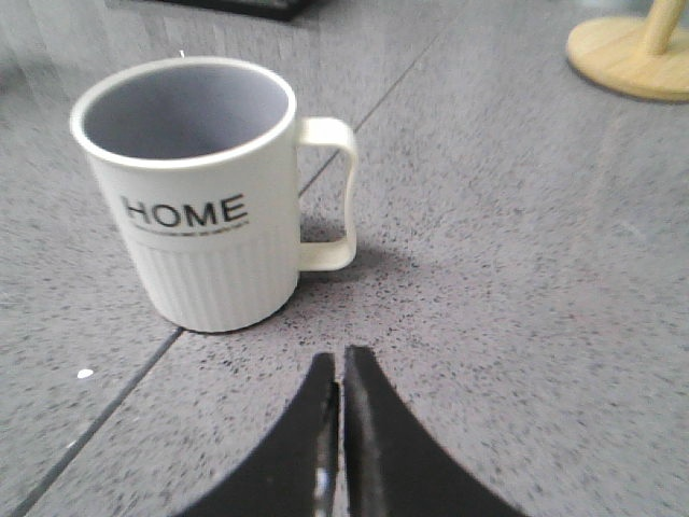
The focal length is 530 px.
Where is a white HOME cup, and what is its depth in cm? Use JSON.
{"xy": [190, 140], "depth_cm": 24.0}
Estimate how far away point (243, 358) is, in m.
0.234
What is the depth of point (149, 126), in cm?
22.6
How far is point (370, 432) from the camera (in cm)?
8.0
